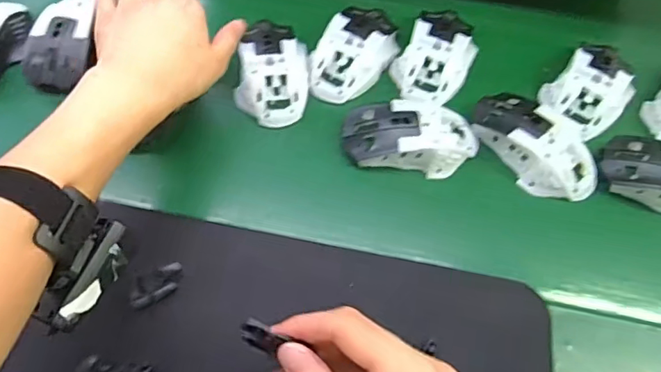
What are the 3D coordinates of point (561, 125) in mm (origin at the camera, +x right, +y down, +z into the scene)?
(195, -53, 460)

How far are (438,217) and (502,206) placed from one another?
5.9 centimetres

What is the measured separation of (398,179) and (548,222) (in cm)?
13.2

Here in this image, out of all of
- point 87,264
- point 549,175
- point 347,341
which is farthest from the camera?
point 549,175

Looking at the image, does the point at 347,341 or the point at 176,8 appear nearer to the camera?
the point at 347,341

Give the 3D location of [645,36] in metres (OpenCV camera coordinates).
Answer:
(0.535, -0.258, 0.915)

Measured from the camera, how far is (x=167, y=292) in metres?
0.387

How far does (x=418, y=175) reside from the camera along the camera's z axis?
46.7cm

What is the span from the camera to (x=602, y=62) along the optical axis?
0.498 meters

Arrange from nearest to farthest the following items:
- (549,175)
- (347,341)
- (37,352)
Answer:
(347,341) < (37,352) < (549,175)

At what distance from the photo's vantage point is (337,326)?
0.289m

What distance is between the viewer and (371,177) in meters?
0.460

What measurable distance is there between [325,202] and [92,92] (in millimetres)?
207

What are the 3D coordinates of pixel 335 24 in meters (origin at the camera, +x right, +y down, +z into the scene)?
(0.004, -0.153, 0.489)

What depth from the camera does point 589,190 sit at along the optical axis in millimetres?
463

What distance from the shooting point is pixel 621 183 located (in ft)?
1.544

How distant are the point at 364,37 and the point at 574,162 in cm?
21.2

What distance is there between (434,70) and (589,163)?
155 mm

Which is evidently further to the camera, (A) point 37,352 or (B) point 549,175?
(B) point 549,175

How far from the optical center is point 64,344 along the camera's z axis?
0.385 metres

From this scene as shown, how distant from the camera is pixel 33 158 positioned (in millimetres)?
282

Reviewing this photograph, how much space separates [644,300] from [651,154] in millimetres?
120

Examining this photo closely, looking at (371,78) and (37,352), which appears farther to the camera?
(371,78)
